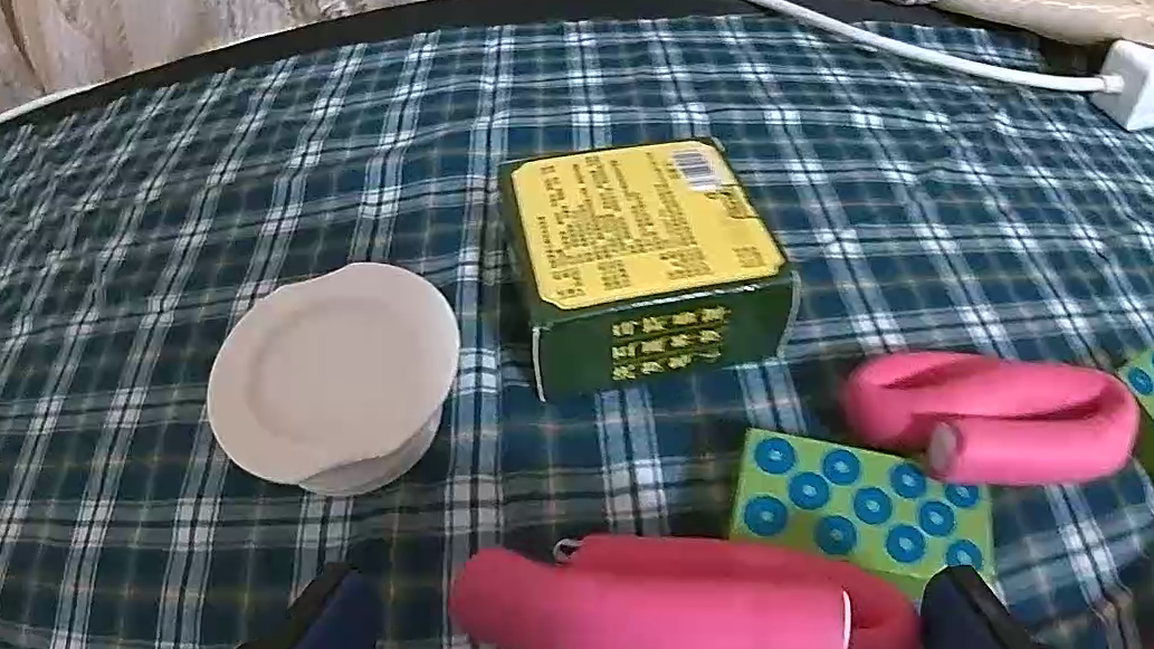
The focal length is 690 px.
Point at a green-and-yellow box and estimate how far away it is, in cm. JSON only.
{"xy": [647, 267], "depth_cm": 16.2}
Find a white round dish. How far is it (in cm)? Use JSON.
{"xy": [331, 383], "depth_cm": 15.2}
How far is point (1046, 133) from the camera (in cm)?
28.3
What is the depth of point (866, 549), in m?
0.138
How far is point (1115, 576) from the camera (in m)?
0.146
